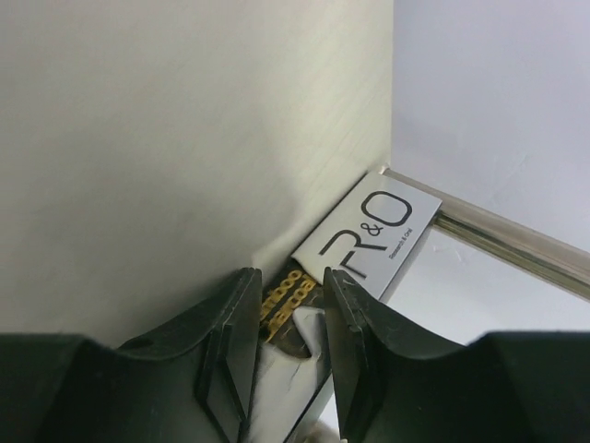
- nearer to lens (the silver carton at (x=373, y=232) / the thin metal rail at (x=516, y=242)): The silver carton
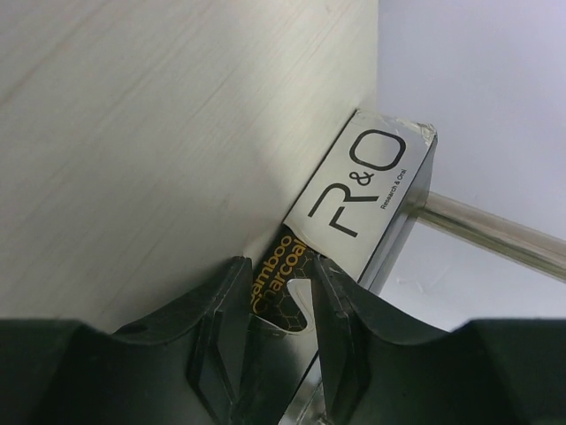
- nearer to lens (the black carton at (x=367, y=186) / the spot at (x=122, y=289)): The spot at (x=122, y=289)
